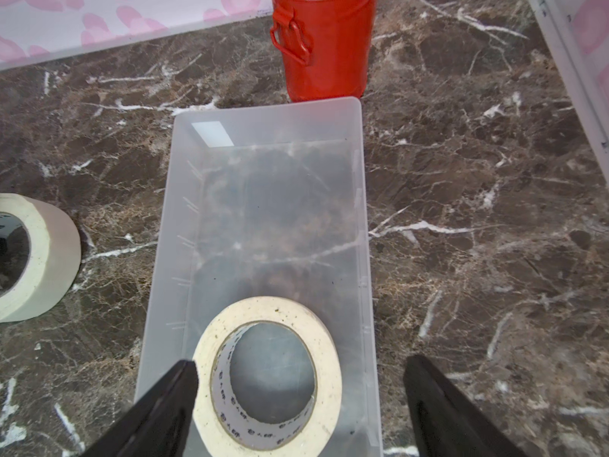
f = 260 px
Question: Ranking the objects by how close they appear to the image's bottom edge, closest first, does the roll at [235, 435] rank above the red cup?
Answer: yes

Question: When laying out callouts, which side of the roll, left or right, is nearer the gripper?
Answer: right

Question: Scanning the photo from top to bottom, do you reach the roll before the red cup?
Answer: no

